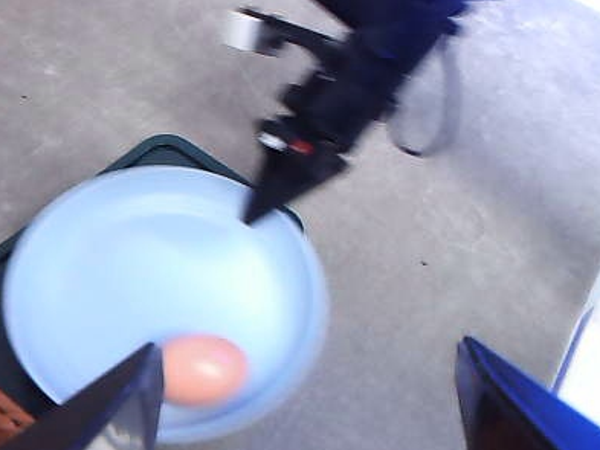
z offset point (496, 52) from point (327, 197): 19.3cm
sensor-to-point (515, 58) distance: 81.1cm
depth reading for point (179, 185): 53.7cm
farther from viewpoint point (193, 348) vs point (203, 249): point (203, 249)
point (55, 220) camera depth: 49.8cm
